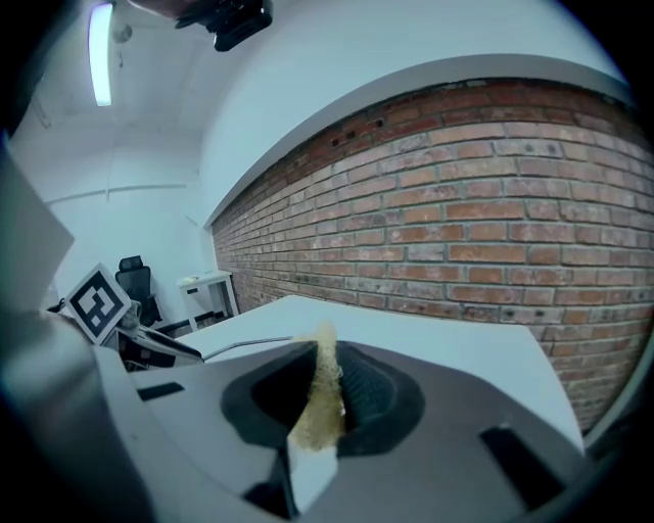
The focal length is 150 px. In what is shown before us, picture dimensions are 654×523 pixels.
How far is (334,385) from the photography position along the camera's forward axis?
9.5 centimetres

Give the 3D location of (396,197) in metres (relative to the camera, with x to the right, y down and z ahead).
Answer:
(0.215, -0.210, 0.444)

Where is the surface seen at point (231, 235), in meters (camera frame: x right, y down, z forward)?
(-0.975, -0.287, 1.387)

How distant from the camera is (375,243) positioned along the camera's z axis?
516mm

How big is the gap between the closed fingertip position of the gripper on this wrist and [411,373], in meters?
0.07

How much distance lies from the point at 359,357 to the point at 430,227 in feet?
1.49

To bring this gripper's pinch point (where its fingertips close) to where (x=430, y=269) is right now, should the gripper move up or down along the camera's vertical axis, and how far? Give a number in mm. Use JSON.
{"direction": "up", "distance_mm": 38}

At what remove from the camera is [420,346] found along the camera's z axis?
10.08 inches

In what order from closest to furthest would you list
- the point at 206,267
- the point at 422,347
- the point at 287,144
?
1. the point at 422,347
2. the point at 287,144
3. the point at 206,267

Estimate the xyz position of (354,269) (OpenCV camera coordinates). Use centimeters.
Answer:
(9.7, 2.0, 58.7)

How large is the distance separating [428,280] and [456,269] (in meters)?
0.09

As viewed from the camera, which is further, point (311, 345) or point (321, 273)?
point (321, 273)

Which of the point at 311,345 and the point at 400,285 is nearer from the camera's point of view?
the point at 311,345

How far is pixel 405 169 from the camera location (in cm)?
40.8

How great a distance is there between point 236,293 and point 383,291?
160.2 centimetres

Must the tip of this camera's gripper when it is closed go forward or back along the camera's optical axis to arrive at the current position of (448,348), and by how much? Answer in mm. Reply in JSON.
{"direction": "forward", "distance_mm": 123}

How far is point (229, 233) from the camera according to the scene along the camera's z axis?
1.42 metres

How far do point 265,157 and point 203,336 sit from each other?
2.595ft

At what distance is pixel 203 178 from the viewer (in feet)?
4.91

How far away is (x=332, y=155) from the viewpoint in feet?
1.82

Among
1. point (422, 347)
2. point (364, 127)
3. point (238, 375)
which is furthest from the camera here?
point (364, 127)

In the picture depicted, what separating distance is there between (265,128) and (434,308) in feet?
3.43

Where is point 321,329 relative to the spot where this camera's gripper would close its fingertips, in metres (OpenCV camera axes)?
(0.001, 0.001, 0.014)

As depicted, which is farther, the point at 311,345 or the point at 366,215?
the point at 366,215

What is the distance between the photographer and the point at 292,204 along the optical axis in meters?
0.74

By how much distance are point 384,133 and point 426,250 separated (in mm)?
416

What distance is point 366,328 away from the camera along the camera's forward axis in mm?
358
